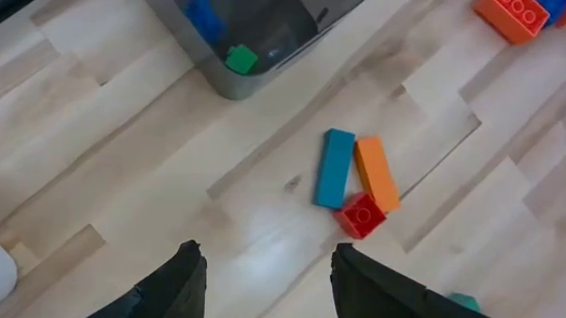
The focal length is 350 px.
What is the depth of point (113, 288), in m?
0.305
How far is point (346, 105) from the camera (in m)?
0.343
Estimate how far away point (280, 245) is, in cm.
32.7
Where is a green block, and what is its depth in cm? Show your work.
Position in the image: (240, 60)
Edges: (228, 50), (252, 68)
Span in the image = √((252 - 228)² + (68 - 50)²) = 30 px
True span ≈ 2.5 cm
Depth = focal length × true span / span in the image = 350 × 2.5 / 30 = 29.2 cm
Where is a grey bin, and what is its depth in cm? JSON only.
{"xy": [295, 26], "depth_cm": 34.0}
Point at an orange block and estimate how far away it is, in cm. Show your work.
Position in the image: (370, 155)
Edges: (364, 139), (388, 212)
Span in the image = √((388 - 364)² + (212 - 139)²) = 77 px
True span ≈ 7.2 cm
Depth = focal length × true span / span in the image = 350 × 7.2 / 77 = 32.7 cm
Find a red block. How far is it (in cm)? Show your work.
Position in the image: (360, 216)
Edges: (344, 229), (376, 202)
Span in the image = √((376 - 344)² + (229 - 202)²) = 42 px
True span ≈ 3.8 cm
Depth = focal length × true span / span in the image = 350 × 3.8 / 42 = 31.7 cm
